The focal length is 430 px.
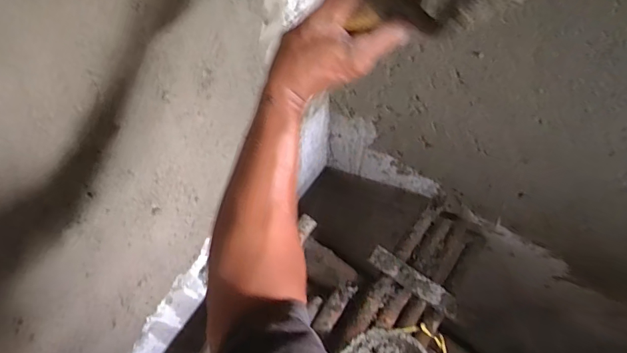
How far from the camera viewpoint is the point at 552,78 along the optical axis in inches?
30.11

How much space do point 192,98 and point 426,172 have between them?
2.798 ft

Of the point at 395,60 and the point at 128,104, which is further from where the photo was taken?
the point at 395,60

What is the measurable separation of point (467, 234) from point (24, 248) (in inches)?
51.24

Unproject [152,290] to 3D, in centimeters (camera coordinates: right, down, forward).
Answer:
(-37.0, 26.3, 100.0)

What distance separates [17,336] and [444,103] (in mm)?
935

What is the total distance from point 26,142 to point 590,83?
2.721ft

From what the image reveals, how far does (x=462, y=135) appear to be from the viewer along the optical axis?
1.089 m

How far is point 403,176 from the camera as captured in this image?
1.463 m

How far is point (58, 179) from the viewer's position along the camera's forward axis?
544 mm

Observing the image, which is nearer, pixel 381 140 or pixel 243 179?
pixel 243 179

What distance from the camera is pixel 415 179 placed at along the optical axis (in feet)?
4.673

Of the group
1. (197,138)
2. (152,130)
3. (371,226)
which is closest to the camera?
(152,130)

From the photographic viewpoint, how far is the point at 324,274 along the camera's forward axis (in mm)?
1413

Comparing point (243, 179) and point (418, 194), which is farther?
point (418, 194)

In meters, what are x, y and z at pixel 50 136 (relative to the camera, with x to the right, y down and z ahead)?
(-0.305, -0.047, 0.504)

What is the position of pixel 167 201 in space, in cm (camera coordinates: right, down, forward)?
(-27.5, 4.7, 81.8)

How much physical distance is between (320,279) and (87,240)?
2.851 feet

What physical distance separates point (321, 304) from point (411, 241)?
0.357 meters

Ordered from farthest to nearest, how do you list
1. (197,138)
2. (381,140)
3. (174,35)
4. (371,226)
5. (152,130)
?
1. (371,226)
2. (381,140)
3. (197,138)
4. (152,130)
5. (174,35)

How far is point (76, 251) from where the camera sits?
66.7 centimetres

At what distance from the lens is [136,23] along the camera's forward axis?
0.520 meters

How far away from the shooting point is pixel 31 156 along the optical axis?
49.5cm
